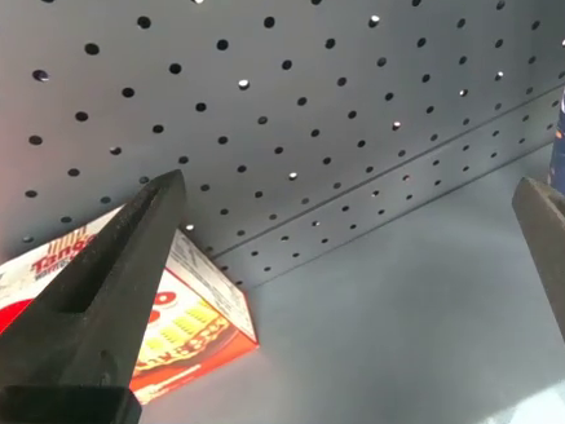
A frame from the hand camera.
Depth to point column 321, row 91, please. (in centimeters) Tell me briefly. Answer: Approximately 23.3 centimetres.
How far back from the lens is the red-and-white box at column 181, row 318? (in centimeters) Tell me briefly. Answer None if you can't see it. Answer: Estimated at 25.2 centimetres.
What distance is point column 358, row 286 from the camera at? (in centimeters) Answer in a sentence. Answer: It's roughly 31.3 centimetres from the lens.
